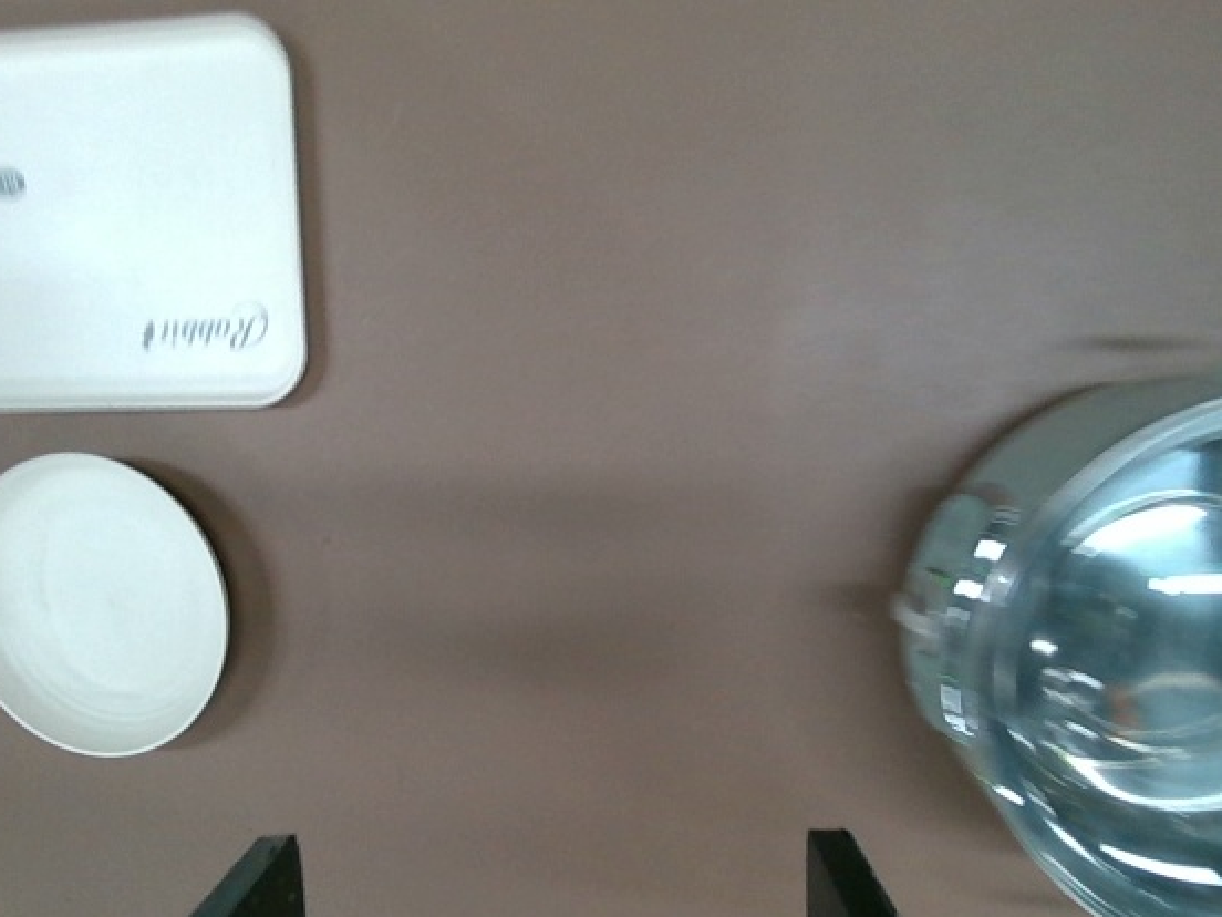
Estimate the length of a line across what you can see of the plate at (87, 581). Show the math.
Physical size ≈ 20.3 cm
Edges: (89, 455), (89, 754)
Size in pixels = 754 - 455 = 299 px
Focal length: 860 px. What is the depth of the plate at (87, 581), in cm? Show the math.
Depth = focal length · physical size / size in pixels = 860 · 20.3 / 299 = 58.4 cm
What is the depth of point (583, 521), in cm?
50.4
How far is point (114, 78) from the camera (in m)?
0.506
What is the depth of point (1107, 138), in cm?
42.6
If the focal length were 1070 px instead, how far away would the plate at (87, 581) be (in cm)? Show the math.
Depth = focal length · physical size / size in pixels = 1070 · 20.3 / 299 = 72.6 cm
